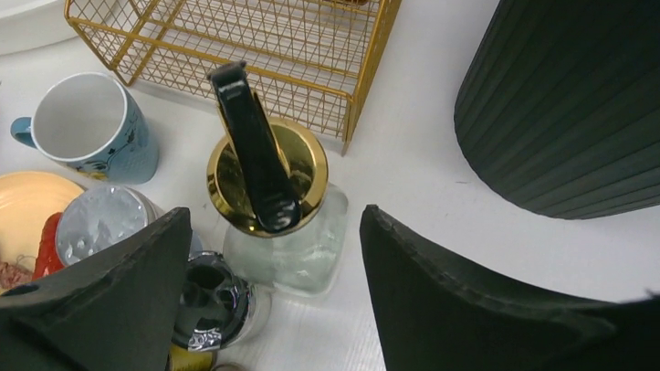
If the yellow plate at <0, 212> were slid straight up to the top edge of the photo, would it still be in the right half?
no
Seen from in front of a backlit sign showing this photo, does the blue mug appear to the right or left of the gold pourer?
left
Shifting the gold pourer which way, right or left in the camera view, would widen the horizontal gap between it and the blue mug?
right
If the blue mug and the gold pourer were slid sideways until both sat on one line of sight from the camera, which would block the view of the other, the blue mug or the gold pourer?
the gold pourer
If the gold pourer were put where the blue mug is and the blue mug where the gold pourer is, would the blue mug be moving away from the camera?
no
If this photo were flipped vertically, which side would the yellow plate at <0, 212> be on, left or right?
left
